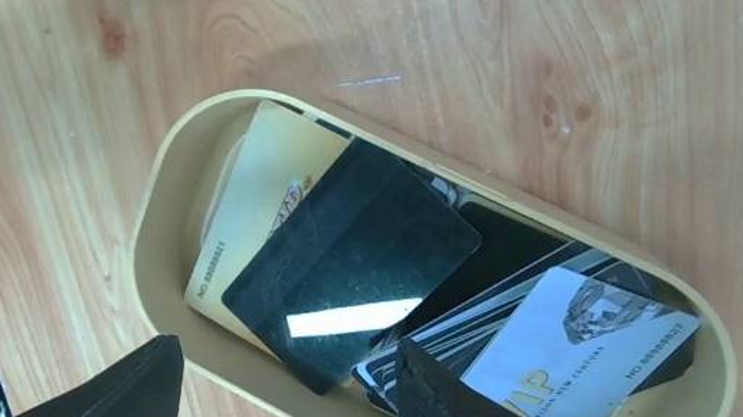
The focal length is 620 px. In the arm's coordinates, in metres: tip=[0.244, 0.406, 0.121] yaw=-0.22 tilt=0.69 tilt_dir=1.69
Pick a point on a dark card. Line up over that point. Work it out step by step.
Dark card: pixel (373, 240)
Where the gripper would land: (345, 280)
Error right in the picture ≈ 0.010 m
Error up in the picture ≈ 0.015 m
Picture right, in the arm's axes = (cos(yaw), sin(yaw)) = (cos(-0.22), sin(-0.22)) = (0.976, -0.218)
Picture up, in the arm's axes = (-sin(yaw), cos(yaw)) = (0.218, 0.976)
Move = error right * picture right + error up * picture up = 0.010 * (0.976, -0.218) + 0.015 * (0.218, 0.976) = (0.013, 0.012) m
Goal = tip + move = (0.244, 0.406) + (0.013, 0.012) = (0.257, 0.418) m
Length of the move = sqrt(0.013^2 + 0.012^2) = 0.018 m
Already lined up (within 0.02 m)? 0.018 < 0.02, so yes
